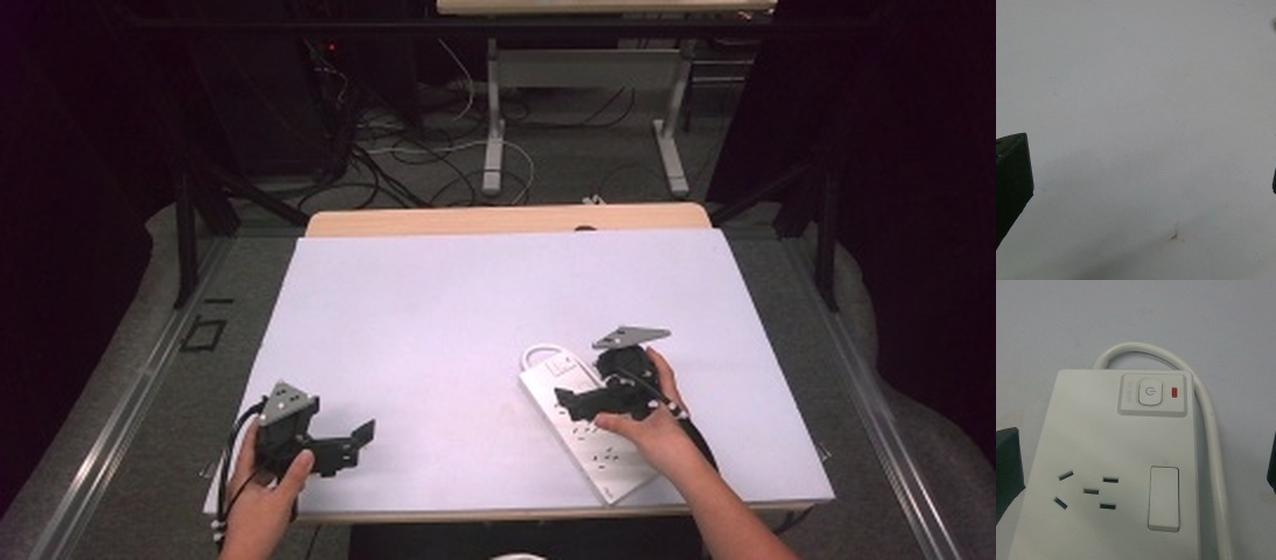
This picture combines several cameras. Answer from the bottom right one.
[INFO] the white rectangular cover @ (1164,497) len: 2.8 cm.
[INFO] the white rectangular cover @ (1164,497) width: 1.3 cm.
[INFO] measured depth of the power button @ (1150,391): 14.4 cm.
